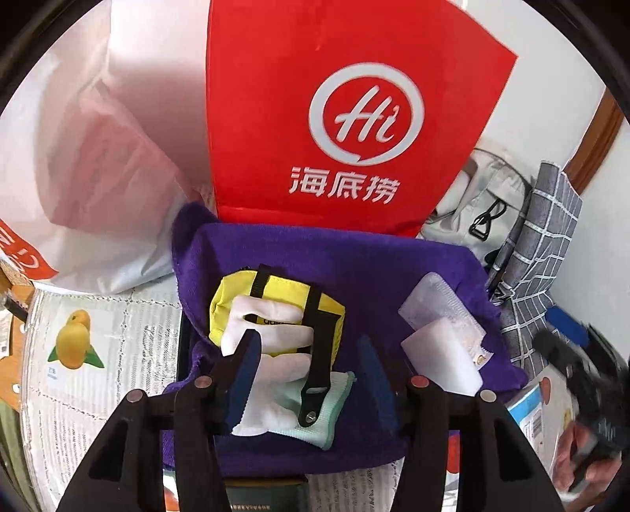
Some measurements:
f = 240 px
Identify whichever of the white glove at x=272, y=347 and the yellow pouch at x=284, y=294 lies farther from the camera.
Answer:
the yellow pouch
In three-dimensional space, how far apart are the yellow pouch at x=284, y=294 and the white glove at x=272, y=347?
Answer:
5.6 cm
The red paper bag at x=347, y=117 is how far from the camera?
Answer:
14.2 cm
